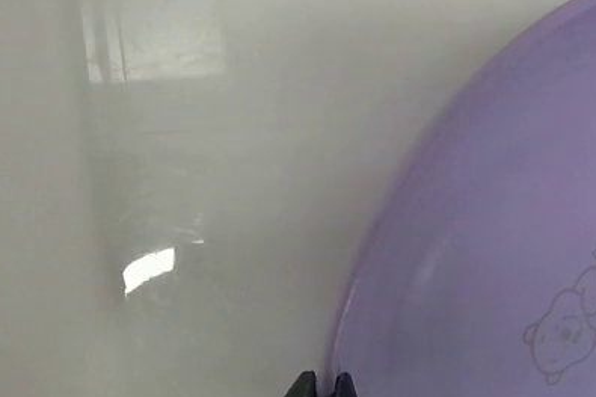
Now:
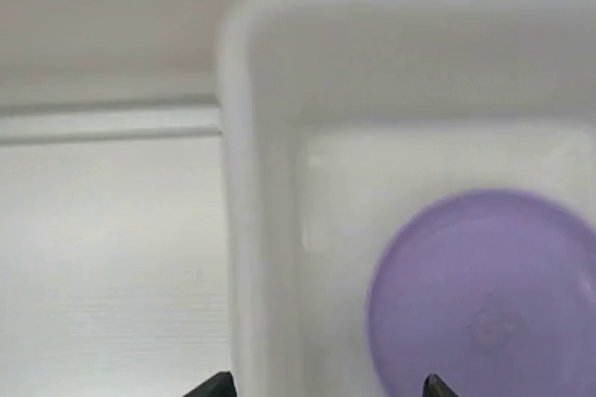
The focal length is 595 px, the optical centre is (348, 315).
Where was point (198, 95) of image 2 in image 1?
out of view
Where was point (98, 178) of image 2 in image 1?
out of view
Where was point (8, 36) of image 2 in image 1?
out of view
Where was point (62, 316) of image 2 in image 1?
out of view
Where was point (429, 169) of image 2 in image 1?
out of view
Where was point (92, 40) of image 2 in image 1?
out of view
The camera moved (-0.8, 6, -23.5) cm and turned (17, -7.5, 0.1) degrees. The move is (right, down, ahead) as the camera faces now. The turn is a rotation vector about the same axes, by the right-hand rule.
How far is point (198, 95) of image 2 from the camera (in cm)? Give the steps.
In image 1: out of view, so can't triangulate
Depth by eye ≈ 43.3 cm
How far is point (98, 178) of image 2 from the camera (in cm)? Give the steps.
In image 1: out of view, so can't triangulate
Depth by eye ≈ 41.8 cm
